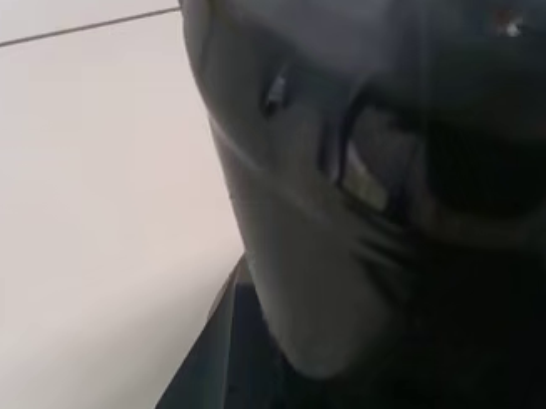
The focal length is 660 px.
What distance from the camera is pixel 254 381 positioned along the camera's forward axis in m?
0.07

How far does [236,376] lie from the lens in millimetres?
65

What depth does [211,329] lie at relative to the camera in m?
0.07

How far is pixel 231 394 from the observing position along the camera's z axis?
0.209ft

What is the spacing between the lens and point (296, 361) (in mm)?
67

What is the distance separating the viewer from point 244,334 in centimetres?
6.9
